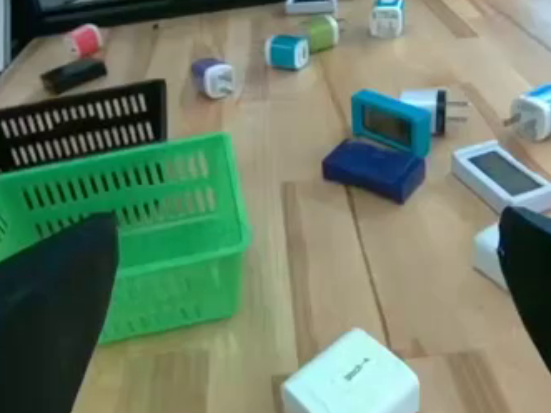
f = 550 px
Moving straight along its axis, the tool tip reaches the level of the white plug adapter near (350, 393) after 2.8 inches.
In the wrist camera view, aligning the jaws with the white plug adapter near (350, 393) takes a move of 0.9 inches to the right and 4.3 inches down.
The off-center distance of the green tray near (162, 184) from the gripper centerline is 3.1 inches to the left.
